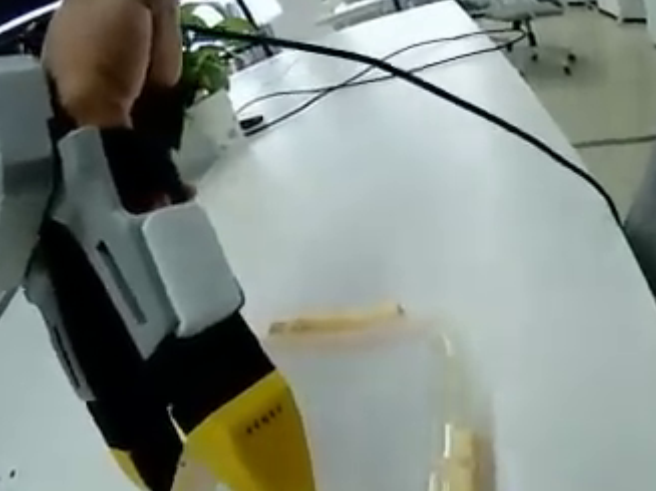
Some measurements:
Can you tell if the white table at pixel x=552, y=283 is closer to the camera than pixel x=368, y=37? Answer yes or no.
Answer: Yes
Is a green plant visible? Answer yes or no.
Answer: Yes
